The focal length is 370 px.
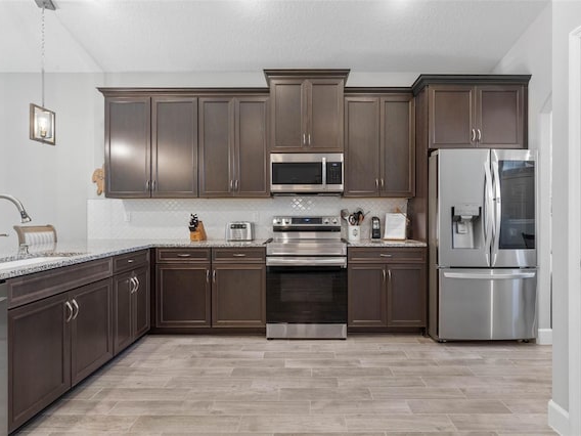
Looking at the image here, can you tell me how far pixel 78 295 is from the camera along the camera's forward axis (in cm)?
253

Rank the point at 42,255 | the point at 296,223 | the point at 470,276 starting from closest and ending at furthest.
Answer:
1. the point at 42,255
2. the point at 470,276
3. the point at 296,223

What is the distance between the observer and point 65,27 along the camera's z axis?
152 inches

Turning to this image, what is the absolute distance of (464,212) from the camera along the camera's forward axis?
3.48 metres

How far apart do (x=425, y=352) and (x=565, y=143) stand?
6.74 feet

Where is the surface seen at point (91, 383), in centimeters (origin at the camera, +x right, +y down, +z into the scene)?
(-143, 119, 271)

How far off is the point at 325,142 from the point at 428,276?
5.64 ft

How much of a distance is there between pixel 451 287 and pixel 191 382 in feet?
7.98

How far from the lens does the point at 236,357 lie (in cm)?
322

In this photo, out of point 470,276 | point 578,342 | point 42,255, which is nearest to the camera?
point 578,342

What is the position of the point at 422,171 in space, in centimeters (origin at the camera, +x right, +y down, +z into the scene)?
(136, -48, 379)

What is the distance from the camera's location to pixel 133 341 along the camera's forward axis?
3372 millimetres

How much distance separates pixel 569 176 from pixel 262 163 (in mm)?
2774

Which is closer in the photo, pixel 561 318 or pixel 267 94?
pixel 561 318

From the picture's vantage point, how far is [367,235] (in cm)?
436

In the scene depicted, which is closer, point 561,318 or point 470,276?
point 561,318

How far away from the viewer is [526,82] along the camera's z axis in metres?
3.66

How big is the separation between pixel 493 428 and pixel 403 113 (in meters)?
3.02

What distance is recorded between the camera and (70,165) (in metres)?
4.51

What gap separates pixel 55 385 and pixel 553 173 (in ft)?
10.7

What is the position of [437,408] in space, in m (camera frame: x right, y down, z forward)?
(0.92, 1.19, 2.31)

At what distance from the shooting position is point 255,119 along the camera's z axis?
4.06 m

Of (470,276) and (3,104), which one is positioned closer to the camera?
(470,276)
